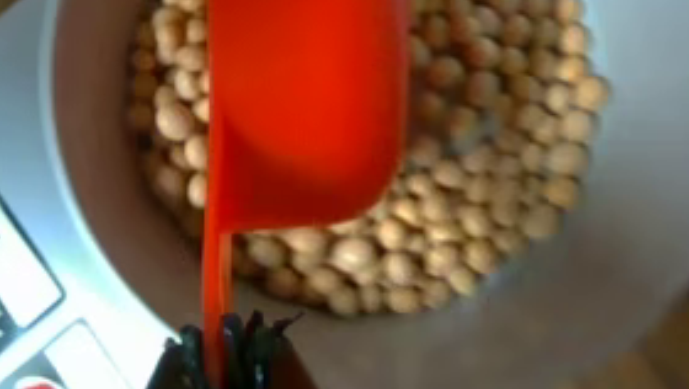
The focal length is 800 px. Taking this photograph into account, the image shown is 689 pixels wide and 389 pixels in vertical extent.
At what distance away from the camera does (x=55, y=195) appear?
0.201 meters

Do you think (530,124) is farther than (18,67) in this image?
No

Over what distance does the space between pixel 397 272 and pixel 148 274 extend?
0.168ft

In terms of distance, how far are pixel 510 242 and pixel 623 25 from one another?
48 millimetres

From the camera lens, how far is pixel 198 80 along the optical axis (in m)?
0.164

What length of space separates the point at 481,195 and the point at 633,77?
1.45 inches

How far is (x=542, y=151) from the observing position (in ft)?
0.569

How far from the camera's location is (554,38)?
173 millimetres

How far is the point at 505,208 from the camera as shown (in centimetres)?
17.5

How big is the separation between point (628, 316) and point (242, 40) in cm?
7.6

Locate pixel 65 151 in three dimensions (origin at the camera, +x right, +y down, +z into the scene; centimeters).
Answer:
(-5.1, -0.8, 14.1)

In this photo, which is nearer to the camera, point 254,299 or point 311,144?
point 311,144

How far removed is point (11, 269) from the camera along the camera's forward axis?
0.204 meters

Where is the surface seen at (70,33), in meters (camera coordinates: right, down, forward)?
(-0.052, -0.030, 0.143)

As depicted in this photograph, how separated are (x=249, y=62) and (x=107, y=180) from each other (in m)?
0.051

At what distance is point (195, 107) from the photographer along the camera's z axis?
0.164m

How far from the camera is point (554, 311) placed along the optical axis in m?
0.155

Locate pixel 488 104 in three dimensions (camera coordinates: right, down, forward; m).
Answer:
(0.029, -0.019, 0.173)

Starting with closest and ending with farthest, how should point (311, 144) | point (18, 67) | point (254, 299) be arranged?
point (311, 144) → point (254, 299) → point (18, 67)

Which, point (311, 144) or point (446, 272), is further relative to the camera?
point (446, 272)

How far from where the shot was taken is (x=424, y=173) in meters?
0.173

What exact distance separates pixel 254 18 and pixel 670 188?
0.079 metres

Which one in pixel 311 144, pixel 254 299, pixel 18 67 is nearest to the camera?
pixel 311 144
